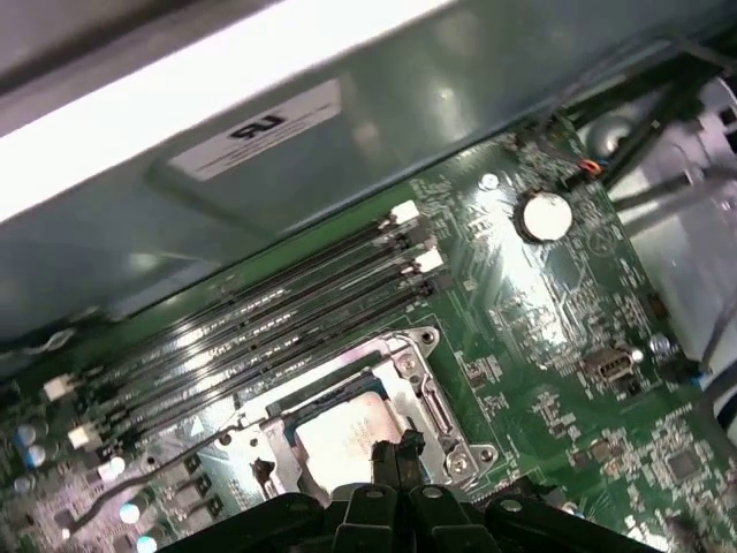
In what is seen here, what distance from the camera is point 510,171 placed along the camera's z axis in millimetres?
193

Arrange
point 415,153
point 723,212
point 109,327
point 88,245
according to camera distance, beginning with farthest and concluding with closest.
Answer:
point 723,212 > point 109,327 > point 415,153 > point 88,245

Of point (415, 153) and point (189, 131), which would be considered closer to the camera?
point (189, 131)

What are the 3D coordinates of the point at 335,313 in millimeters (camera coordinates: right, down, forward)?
(-13, 13, 190)

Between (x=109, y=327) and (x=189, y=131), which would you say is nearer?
(x=189, y=131)

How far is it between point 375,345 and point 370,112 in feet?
0.365

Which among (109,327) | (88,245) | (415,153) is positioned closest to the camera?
(88,245)

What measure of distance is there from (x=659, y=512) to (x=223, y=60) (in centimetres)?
23.7

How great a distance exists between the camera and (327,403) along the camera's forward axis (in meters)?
0.185

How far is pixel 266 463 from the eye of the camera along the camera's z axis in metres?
0.188

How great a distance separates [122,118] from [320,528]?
8.7 centimetres

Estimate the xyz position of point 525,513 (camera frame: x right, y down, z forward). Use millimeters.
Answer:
(35, 50, 99)

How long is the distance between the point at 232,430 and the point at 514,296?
131 mm

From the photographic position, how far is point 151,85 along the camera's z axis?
2.55 inches

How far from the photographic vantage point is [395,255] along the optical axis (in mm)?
186

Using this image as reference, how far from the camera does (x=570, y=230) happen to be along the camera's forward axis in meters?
0.194

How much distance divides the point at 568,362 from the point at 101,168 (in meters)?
0.186

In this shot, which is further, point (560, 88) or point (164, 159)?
point (560, 88)

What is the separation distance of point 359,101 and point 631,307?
0.164 metres

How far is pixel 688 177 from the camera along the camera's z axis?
0.210 metres

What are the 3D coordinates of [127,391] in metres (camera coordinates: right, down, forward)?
(-0.099, 0.045, 0.187)

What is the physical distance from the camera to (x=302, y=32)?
0.065m

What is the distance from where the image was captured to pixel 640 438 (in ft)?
0.642
